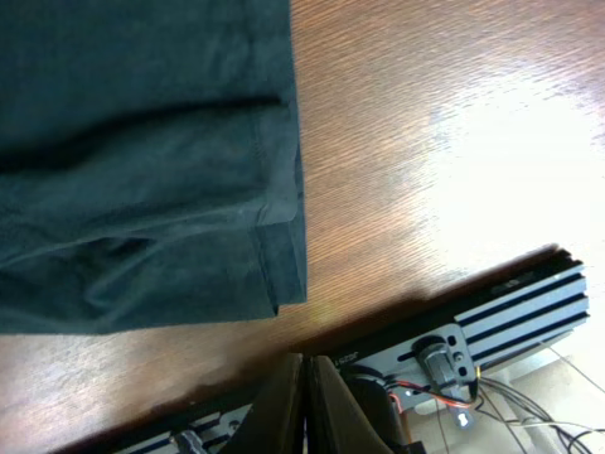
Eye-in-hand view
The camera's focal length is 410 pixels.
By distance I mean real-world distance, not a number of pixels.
- the spot at column 86, row 143 distance from the spot at column 581, row 175: 33.4 cm
- dist the spot at column 434, row 112 to the spot at column 101, row 151: 21.0 cm
- distance from camera to the spot at column 86, row 143: 24.9 cm
- viewer distance to the spot at column 101, row 151: 25.2 cm
- the spot at column 327, row 324 / the spot at column 439, row 391 distance: 10.2 cm
- viewer distance to the spot at column 577, row 87: 26.1 cm
- the spot at column 439, row 391 range from camera: 31.9 cm
- more distant: the spot at column 327, row 324 or the spot at column 434, row 112: The spot at column 327, row 324
